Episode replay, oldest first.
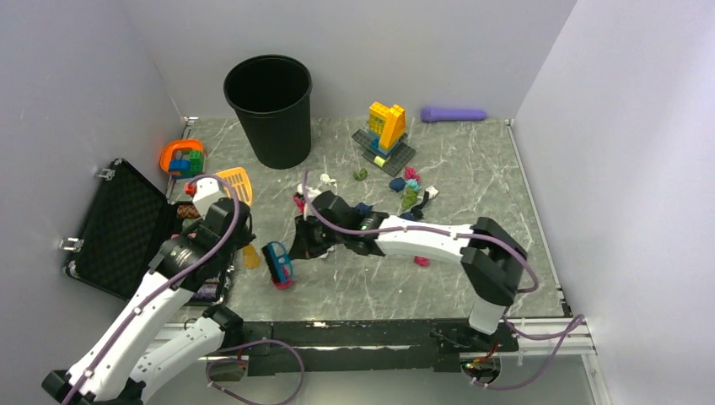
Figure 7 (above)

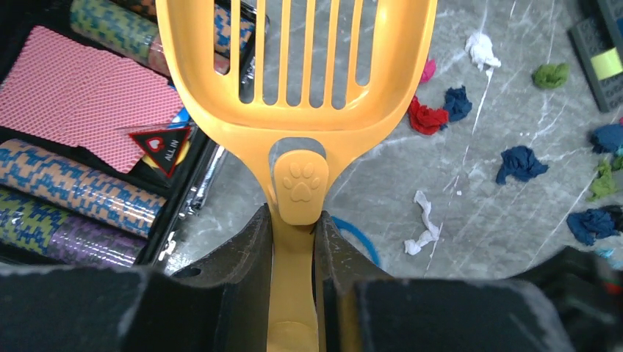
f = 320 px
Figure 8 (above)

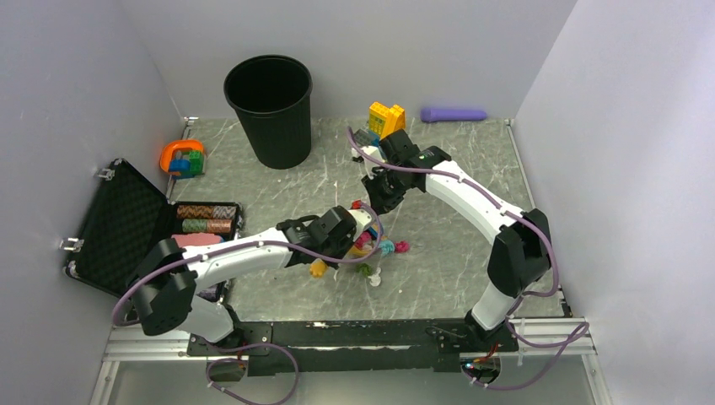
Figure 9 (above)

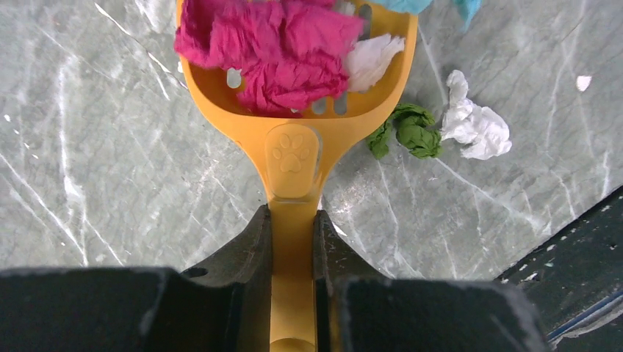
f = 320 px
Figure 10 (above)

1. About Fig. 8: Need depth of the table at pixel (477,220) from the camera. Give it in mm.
Roughly 395 mm from the viewpoint.
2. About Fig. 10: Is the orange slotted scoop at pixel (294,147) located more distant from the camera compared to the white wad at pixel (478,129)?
No
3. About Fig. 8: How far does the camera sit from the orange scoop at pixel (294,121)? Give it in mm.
Around 145 mm.
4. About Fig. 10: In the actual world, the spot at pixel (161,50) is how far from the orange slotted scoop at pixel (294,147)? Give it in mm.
I'd say 136 mm.
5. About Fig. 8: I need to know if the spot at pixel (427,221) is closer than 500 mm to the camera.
Yes
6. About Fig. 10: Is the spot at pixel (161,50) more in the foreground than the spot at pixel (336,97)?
No
